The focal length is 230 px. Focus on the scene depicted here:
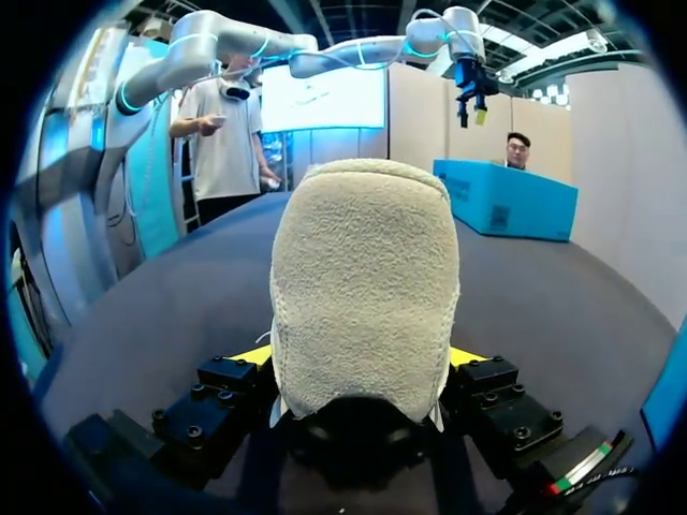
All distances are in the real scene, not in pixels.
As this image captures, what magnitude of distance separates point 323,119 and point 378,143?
51.3cm

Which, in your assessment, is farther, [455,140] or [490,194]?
[455,140]

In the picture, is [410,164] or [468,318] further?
[410,164]

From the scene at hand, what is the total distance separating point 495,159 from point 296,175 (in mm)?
2089

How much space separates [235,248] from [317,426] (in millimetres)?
347

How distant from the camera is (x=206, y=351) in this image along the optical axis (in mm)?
140

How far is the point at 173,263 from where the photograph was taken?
283mm

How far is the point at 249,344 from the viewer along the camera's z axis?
15.3cm

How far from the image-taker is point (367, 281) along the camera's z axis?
68mm

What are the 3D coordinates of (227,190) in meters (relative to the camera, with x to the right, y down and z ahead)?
(-0.594, -0.332, 0.860)

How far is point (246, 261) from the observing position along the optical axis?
0.288 m

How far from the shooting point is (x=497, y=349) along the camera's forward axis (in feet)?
0.473

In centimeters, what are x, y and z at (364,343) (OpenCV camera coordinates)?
(0.2, 2.5, 6.6)

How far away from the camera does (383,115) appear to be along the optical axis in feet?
5.121

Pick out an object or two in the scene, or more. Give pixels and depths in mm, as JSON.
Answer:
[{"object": "shoe", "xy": [365, 279], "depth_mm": 68}]

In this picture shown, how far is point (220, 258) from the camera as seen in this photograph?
0.299 m

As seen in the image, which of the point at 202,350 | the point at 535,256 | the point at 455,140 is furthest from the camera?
the point at 455,140

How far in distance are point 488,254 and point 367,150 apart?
1.774m
